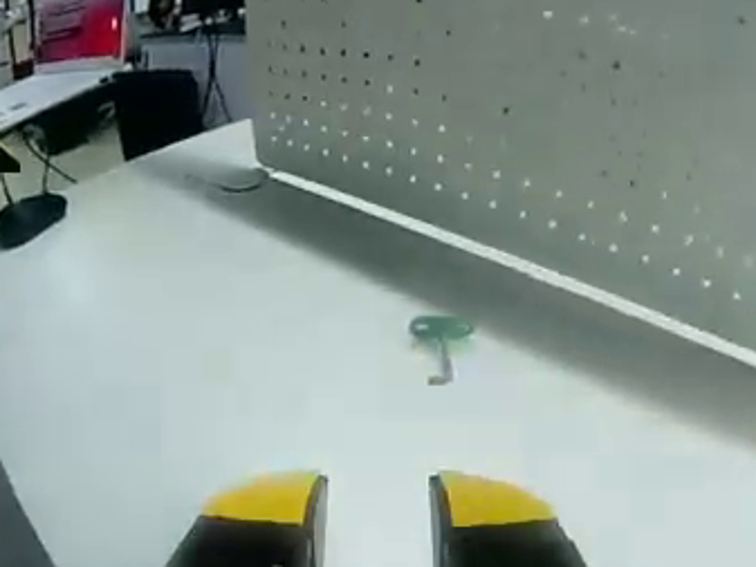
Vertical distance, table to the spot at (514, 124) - 11.8 centimeters.
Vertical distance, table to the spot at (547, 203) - 6.5 centimeters.
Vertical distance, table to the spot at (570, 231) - 4.9 centimeters.
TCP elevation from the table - 9.9 centimeters.
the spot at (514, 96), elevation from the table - 13.9 centimeters.
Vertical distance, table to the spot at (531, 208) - 5.6 centimeters.
